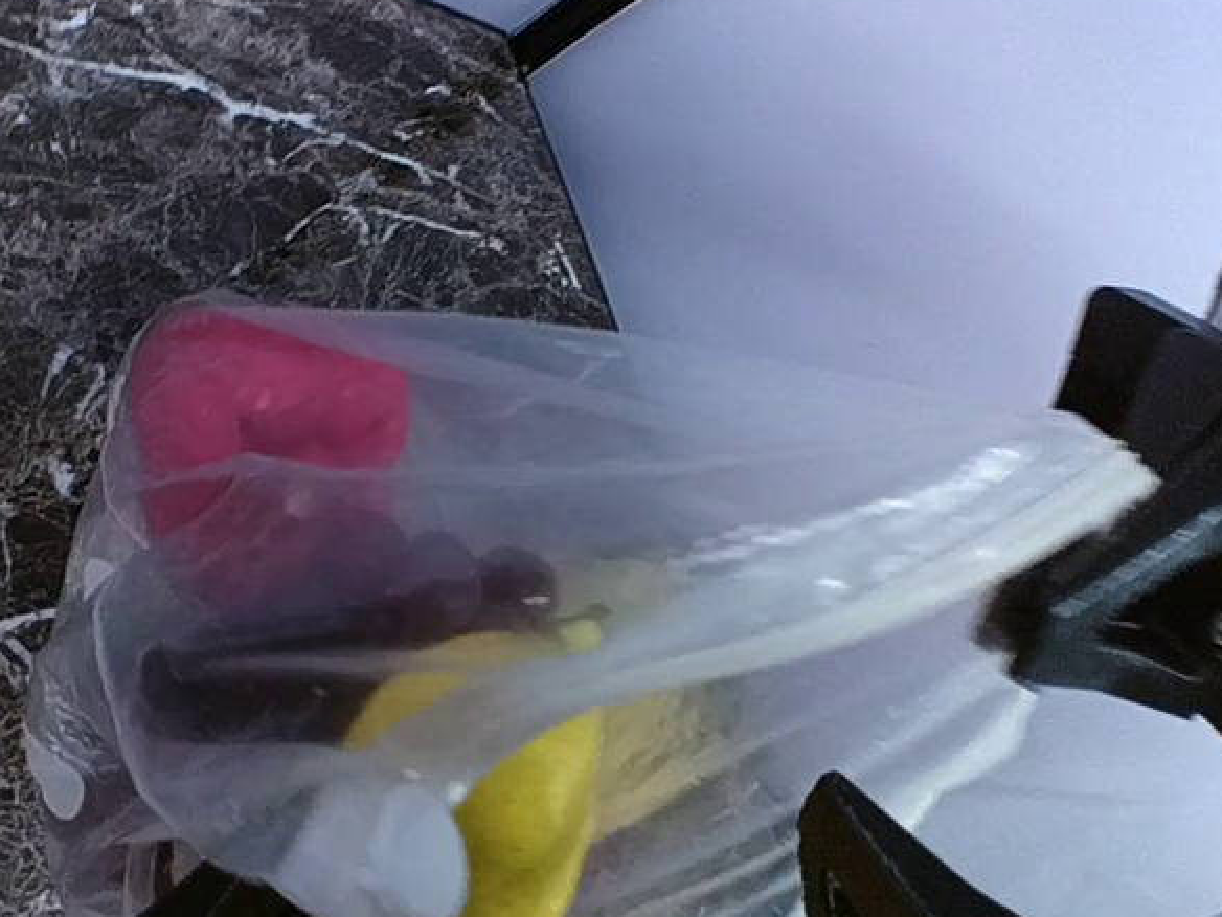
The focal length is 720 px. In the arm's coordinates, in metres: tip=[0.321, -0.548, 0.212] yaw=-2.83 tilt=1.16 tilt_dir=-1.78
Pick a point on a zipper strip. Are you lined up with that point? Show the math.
Zipper strip: at (944, 520)
Spot straight below the gripper: (154, 777)
Error right in the image ≈ 0.001 m
Error up in the image ≈ 0.030 m
Image right, in the arm's axes = (cos(yaw), sin(yaw)) = (cos(-2.83), sin(-2.83)) = (-0.952, -0.307)
Image up, in the arm's axes = (-sin(yaw), cos(yaw)) = (0.307, -0.952)
Move = error right · image right + error up · image up = 0.001 · (-0.952, -0.307) + 0.030 · (0.307, -0.952) = (0.008, -0.029) m
New position = tip + move = (0.321, -0.548) + (0.008, -0.029) = (0.329, -0.577) m
Length of the move = √(0.008² + (-0.029)²) = 0.030 m
Lined up (within 0.02 m)? 0.030 ≥ 0.02, so no
